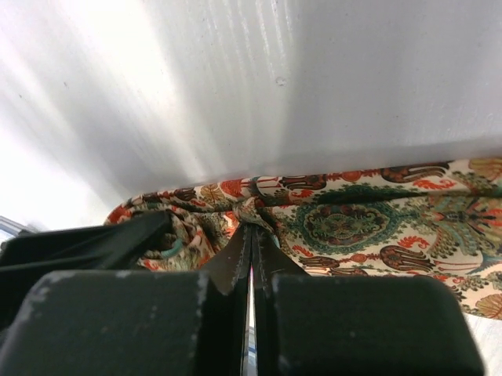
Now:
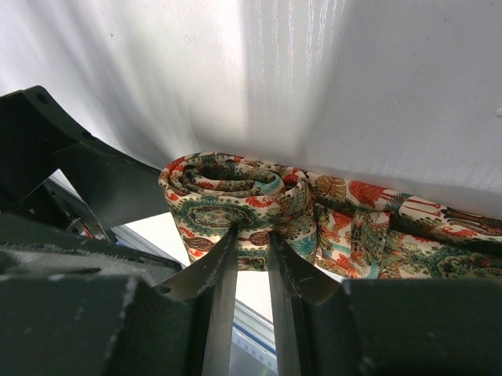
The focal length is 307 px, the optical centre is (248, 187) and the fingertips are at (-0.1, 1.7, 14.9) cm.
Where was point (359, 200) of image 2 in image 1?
[233, 195]
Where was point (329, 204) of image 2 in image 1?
[221, 207]
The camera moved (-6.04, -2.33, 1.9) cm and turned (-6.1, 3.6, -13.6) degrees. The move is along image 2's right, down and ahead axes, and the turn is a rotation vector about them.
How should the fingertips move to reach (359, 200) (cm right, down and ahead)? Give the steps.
Same point in image 1: (233, 195)
Lens distortion: small
Without the rotation = (233, 195) rotated by (6.1, -3.6, 13.6) degrees = (216, 156)
Parallax in x = 216 - 359 = -143 px
Pixels from centre = 216 - 248 = -32 px
Depth = (focal length * move right - pixels from centre * move ahead) / parallax = (307 * (-6.04) - (-32) * 1.9) / (-143) = (-1854.28 - (-60.8)) / (-143) = -1793.48 / (-143) = 12.5 cm
Right of the camera = (x - centre x) * depth / focal length = (359 - 248) * 12.5 / 307 = 4.5 cm
Down from the camera = (y - centre y) * depth / focal length = (200 - 187) * 12.5 / 307 = 0.5 cm
Offset = (right, down, depth) - fingertips = (4.5, 0.5, 12.5) - (-0.1, 1.7, 14.9) = (4.6, -1.2, -2.4) cm
Is that point where the fingertips would close? no
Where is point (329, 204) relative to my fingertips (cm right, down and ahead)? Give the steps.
Same point in image 1: (221, 207)
Lens distortion: small
Without the rotation = (221, 207) rotated by (6.1, -3.6, 13.6) degrees = (201, 165)
Parallax in x = 201 - 329 = -128 px
Pixels from centre = 201 - 248 = -47 px
Depth = (focal length * move right - pixels from centre * move ahead) / parallax = (307 * (-6.04) - (-47) * 1.9) / (-128) = (-1854.28 - (-89.3)) / (-128) = -1764.98 / (-128) = 13.8 cm
Right of the camera = (x - centre x) * depth / focal length = (329 - 248) * 13.8 / 307 = 3.6 cm
Down from the camera = (y - centre y) * depth / focal length = (204 - 187) * 13.8 / 307 = 0.8 cm
Offset = (right, down, depth) - fingertips = (3.6, 0.8, 13.8) - (-0.1, 1.7, 14.9) = (3.7, -0.9, -1.1) cm
Is that point where the fingertips would close? maybe
